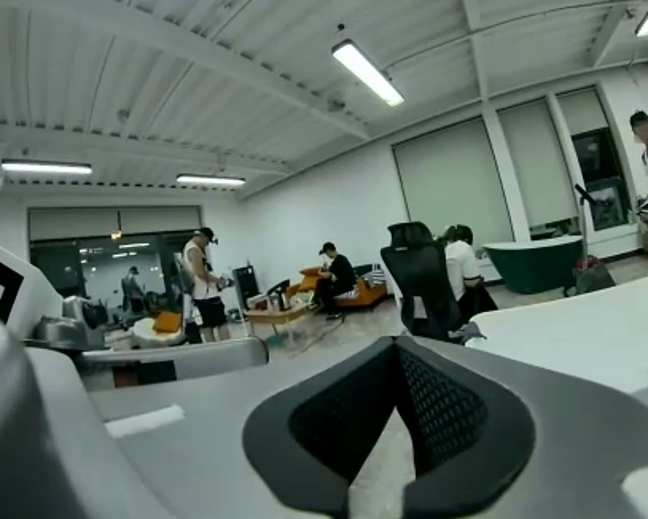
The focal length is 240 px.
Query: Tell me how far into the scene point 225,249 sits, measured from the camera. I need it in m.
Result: 5.32 m
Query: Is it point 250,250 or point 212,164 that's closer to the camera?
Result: point 212,164
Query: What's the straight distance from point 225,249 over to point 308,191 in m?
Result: 2.26 m
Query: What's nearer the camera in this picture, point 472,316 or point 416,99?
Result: point 472,316
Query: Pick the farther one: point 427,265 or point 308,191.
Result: point 308,191
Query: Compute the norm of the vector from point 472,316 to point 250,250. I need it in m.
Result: 5.06 m
